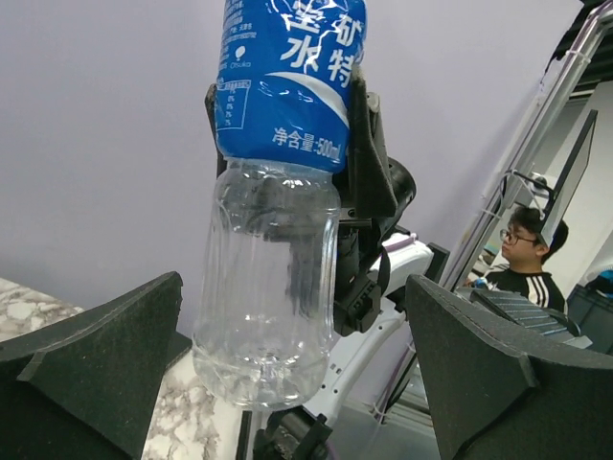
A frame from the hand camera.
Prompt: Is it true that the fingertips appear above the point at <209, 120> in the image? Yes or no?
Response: no

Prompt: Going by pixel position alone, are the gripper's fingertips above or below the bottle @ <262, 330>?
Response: above

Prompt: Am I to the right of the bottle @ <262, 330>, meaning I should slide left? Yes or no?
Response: yes

